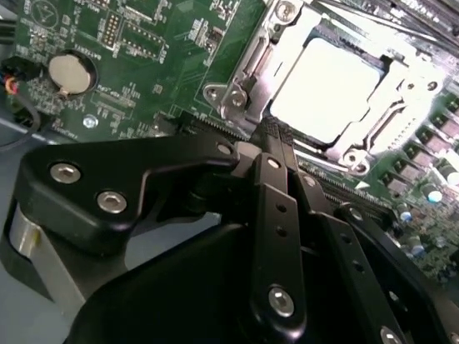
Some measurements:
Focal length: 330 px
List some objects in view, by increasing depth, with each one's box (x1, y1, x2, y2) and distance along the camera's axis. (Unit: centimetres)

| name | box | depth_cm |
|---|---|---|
| cylindrical capacitor | [422, 184, 443, 203] | 18.8 |
| cylindrical capacitor | [397, 203, 412, 222] | 19.7 |
| cylindrical capacitor | [407, 236, 425, 257] | 21.0 |

